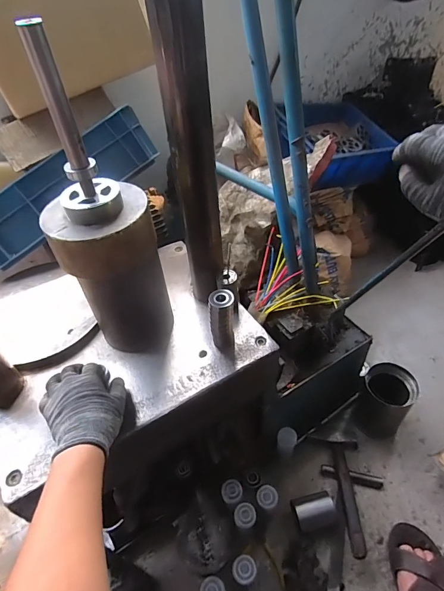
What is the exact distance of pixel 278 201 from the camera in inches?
27.06

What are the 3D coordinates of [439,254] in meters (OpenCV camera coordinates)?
(0.824, -0.157, 1.391)

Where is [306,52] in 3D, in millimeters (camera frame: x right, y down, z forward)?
(278, -803, 1212)

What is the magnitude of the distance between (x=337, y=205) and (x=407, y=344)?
490mm

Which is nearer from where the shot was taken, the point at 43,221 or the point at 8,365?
the point at 43,221

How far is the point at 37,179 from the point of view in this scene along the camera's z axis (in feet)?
2.41

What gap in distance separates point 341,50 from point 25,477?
4.981ft

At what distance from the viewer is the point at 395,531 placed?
2.576 feet

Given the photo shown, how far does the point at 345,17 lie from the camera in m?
1.19

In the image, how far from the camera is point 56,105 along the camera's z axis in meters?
0.41

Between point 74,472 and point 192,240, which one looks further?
point 192,240

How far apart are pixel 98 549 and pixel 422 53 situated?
1831 millimetres

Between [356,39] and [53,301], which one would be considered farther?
[356,39]

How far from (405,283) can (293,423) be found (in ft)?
2.35

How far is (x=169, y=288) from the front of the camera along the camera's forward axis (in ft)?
2.42

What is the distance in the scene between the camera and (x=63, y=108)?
0.42 metres

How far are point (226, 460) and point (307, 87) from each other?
1.25 m

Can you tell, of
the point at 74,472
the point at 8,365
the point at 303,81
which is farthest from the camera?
the point at 303,81

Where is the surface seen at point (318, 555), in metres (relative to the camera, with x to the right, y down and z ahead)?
(0.204, 0.550, 0.775)

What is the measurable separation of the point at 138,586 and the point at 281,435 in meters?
0.42

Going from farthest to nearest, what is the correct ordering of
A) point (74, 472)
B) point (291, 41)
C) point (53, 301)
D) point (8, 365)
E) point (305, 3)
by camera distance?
point (305, 3)
point (53, 301)
point (8, 365)
point (291, 41)
point (74, 472)

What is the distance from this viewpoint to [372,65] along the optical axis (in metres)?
1.40

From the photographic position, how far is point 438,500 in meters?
0.83
